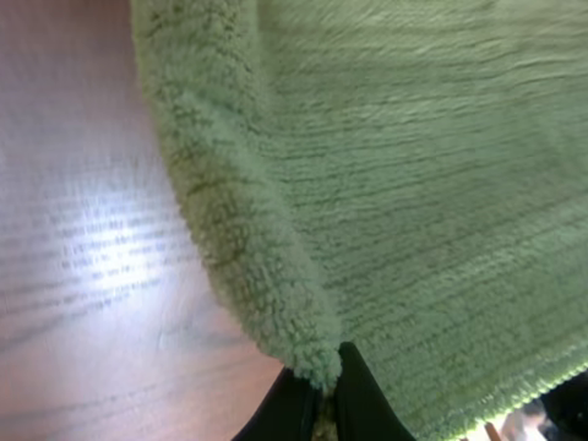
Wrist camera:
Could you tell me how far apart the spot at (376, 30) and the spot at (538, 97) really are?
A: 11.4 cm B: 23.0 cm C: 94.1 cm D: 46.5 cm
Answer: A
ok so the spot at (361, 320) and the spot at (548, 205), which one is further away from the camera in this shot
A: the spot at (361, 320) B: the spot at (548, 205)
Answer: B
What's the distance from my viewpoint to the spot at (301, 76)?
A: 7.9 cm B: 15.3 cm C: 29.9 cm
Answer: B
